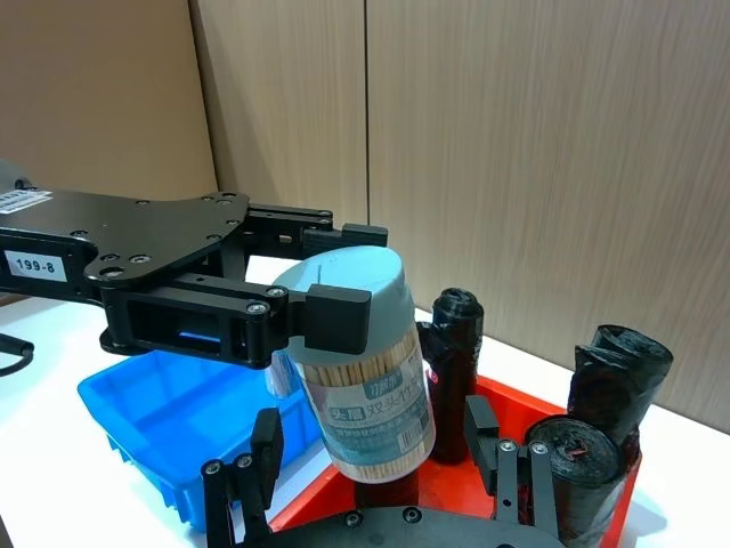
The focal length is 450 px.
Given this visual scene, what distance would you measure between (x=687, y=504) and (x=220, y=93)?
86.9 centimetres

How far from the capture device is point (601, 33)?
39.9cm

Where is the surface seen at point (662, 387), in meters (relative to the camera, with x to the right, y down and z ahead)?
(0.313, 0.118, 0.465)

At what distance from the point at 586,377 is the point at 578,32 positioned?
1.040ft

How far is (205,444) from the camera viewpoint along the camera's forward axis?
43.1 cm

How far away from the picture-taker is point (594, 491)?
19.5 centimetres

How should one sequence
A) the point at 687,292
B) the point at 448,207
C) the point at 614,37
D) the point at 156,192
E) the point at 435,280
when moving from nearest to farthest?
1. the point at 614,37
2. the point at 687,292
3. the point at 448,207
4. the point at 435,280
5. the point at 156,192

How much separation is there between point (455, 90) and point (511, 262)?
210 mm

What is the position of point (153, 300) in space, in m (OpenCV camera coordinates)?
(-0.057, 0.007, 0.122)

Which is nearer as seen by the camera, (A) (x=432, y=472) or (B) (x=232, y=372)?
(A) (x=432, y=472)

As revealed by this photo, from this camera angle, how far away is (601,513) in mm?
206

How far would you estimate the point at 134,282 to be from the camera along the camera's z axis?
0.123 m

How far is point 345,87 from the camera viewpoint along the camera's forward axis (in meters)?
0.619

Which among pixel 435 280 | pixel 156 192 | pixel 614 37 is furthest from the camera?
pixel 156 192

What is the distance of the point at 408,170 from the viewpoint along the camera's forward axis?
1.953 feet

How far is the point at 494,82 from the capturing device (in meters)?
0.480

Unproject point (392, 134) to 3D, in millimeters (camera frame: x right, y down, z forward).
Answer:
(39, -185, 593)

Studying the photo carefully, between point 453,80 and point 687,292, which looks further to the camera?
point 453,80

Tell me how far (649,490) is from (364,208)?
47.6 centimetres

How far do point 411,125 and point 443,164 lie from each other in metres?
0.067

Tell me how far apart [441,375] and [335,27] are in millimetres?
480

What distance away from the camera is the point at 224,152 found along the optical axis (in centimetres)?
87.8
